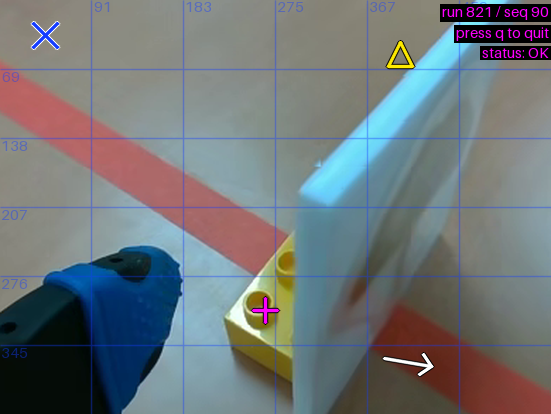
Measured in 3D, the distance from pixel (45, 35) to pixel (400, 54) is 15.5 cm.
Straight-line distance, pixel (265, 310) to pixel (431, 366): 5.4 cm.
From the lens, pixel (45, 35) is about 25.5 cm away.
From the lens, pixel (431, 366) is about 16.3 cm away.
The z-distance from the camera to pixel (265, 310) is 15.6 cm.
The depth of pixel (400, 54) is 24.8 cm.
